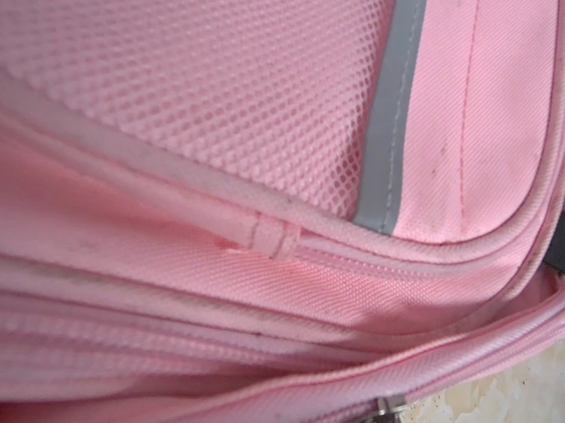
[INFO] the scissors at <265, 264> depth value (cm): scissors not found
[INFO] depth to the point at <302, 311> (cm): 7.6
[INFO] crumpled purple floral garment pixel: crumpled purple floral garment not found
[INFO] estimated depth of the point at <443, 308> (cm): 8.9
